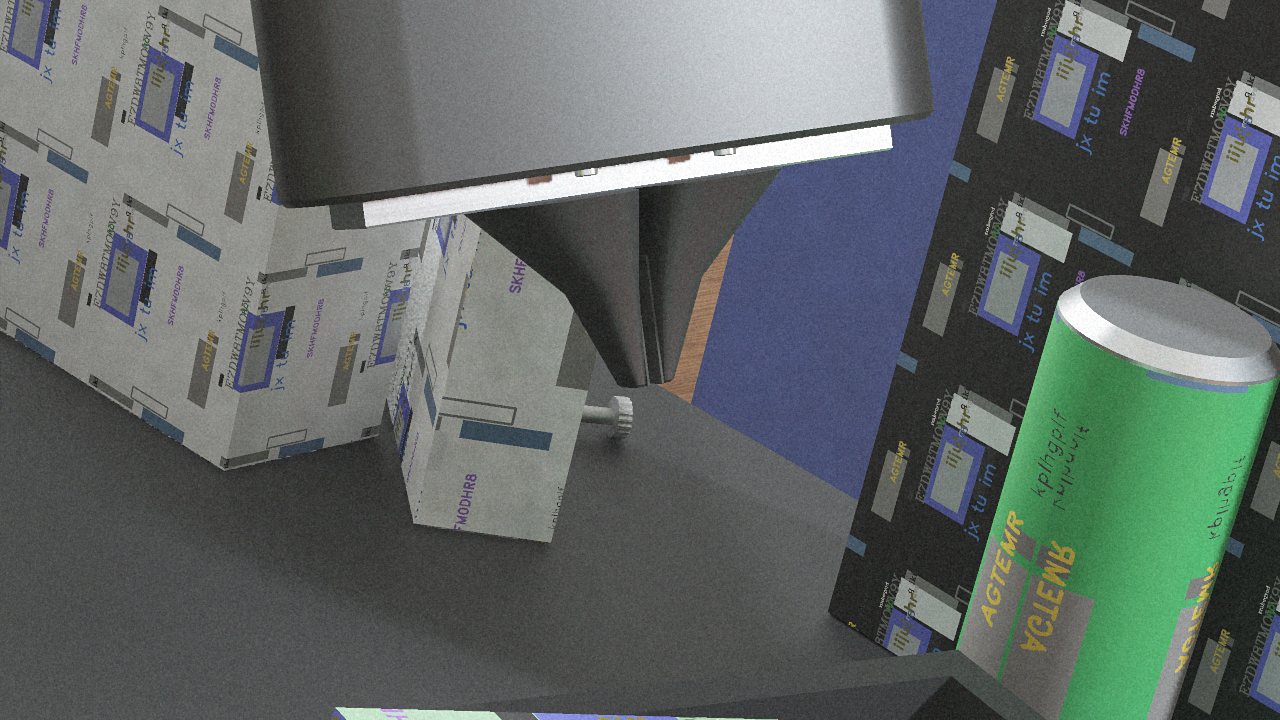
* **distance from camera to pixel (388, 33):** 741 millimetres
* **distance from camera to pixel (121, 272):** 978 millimetres
* **distance from camera to pixel (1005, 47):** 905 millimetres
